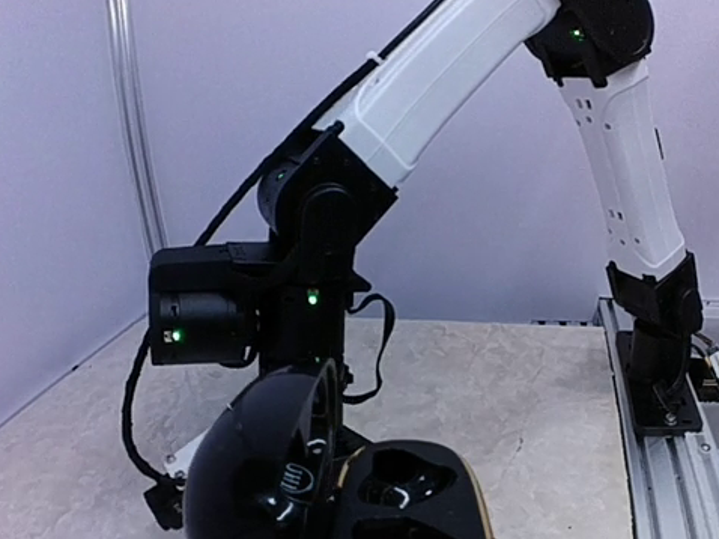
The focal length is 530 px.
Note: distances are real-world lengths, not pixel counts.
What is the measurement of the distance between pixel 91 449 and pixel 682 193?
0.799 metres

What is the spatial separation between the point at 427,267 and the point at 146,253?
49.9 centimetres

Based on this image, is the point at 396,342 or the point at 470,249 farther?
the point at 470,249

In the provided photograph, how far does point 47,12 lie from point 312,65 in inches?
16.60

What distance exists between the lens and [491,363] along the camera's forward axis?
1.946ft

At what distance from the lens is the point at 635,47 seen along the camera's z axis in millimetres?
321

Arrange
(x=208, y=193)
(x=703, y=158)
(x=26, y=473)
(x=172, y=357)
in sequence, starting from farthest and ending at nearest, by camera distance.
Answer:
(x=208, y=193) > (x=703, y=158) > (x=26, y=473) > (x=172, y=357)

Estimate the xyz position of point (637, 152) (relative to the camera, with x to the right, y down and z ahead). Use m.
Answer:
(0.219, -0.096, 0.377)

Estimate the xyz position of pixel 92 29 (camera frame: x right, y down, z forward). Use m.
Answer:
(-0.438, -0.393, 0.734)

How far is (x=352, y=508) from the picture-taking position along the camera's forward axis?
79 mm

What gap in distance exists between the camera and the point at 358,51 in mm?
702

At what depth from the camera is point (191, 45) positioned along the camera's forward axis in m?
0.774

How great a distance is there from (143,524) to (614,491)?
400mm

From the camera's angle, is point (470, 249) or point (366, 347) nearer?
point (366, 347)

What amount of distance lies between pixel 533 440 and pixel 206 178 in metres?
0.649

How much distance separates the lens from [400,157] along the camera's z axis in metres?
0.310

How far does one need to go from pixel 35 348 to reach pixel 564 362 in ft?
2.331

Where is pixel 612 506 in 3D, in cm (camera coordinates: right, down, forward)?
(19.9, 18.6, 35.7)

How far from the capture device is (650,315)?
0.447 meters

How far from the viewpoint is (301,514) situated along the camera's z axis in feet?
0.249

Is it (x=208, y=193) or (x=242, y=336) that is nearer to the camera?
(x=242, y=336)

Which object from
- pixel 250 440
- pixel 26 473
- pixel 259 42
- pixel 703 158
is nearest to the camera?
pixel 250 440

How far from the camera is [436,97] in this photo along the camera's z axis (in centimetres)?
30.7
